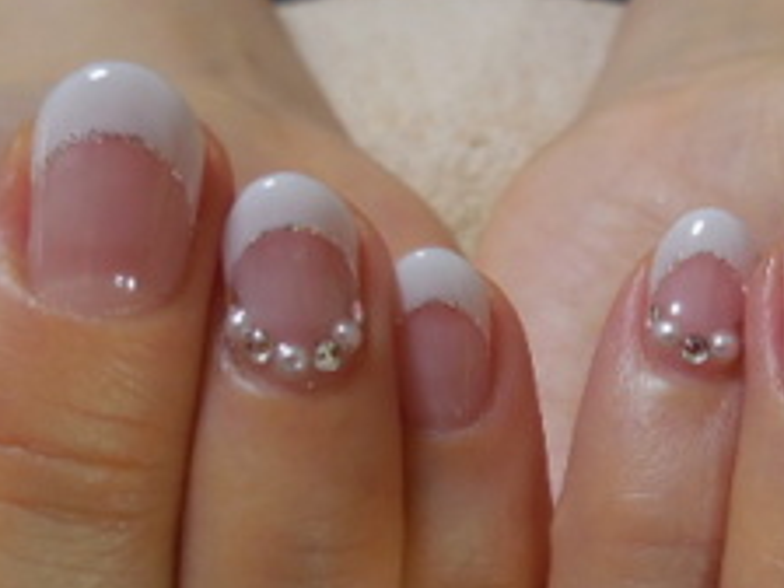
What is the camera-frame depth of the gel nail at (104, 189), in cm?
9.2
